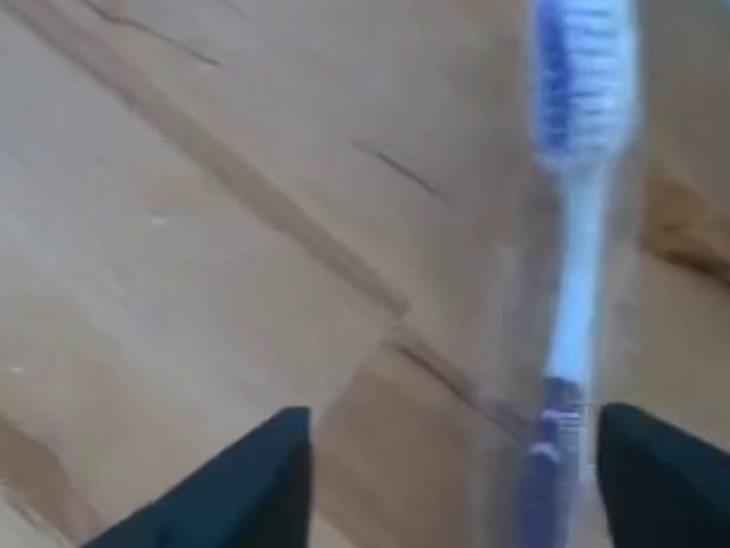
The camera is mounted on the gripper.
[request] Tell me the distance from the viewpoint to the wrapped purple toothbrush seen at (572, 326).
[reply] around 13 cm
[request] distance camera the surface at (693, 155)
[reply] around 12 cm
[request] Any idea how far the wrapped purple toothbrush seen at (572, 326) is from the surface at (624, 366)?
[reply] around 1 cm
[request] Which would the camera see as farther away: the surface at (50, 247) or the surface at (624, 366)?
[reply] the surface at (50, 247)
[request] which one is more distant the surface at (394, 202) or the surface at (641, 539)
[reply] the surface at (394, 202)
[request] Depth of the surface at (532, 323) from the viewer?
[reply] around 13 cm
[request] how far between the surface at (50, 247) and the surface at (641, 539)
[reply] around 12 cm
[request] Estimate the true distance between the surface at (719, 269) and the surface at (693, 155).
[reply] around 2 cm
